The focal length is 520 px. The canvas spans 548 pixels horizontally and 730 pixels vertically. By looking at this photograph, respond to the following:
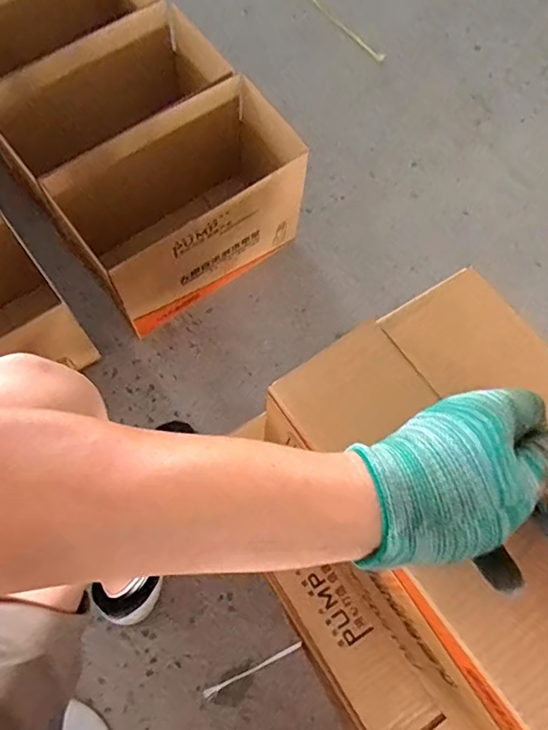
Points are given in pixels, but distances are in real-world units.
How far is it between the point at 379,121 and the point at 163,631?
3.314 ft

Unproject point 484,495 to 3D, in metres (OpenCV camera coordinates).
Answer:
(0.094, 0.059, 0.234)

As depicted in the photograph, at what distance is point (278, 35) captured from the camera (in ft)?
3.827

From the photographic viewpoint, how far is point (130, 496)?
0.232m

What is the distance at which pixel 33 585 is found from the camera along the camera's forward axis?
0.250 meters

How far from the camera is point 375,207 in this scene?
99.7 centimetres

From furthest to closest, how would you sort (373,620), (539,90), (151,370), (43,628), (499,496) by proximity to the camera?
(539,90) > (151,370) > (373,620) > (43,628) > (499,496)

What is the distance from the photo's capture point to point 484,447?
0.242 m

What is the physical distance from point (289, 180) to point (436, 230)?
0.344 metres

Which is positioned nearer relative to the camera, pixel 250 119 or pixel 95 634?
pixel 95 634

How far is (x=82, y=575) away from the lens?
245mm

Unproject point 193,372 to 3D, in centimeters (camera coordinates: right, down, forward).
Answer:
(-13.6, 1.3, 88.1)

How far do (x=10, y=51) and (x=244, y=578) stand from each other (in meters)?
1.011

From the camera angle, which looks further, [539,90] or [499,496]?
[539,90]

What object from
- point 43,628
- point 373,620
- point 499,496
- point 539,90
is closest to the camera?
point 499,496

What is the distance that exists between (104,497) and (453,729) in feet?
1.430

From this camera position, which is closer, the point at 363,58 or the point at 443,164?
the point at 443,164

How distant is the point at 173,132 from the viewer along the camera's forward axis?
2.654 ft

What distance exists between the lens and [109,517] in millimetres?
231

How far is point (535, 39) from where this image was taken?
1.188m

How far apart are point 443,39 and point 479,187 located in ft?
1.188

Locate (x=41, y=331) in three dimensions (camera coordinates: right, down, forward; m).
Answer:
(-0.298, -0.043, 0.667)

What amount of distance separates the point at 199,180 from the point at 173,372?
34.1 centimetres
